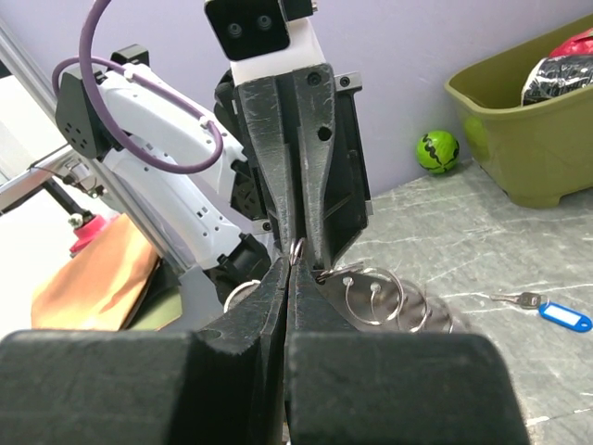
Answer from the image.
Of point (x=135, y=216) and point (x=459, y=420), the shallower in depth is point (x=459, y=420).
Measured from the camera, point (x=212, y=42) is 25.0 inches away.
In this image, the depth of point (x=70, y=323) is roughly 29.9 inches.
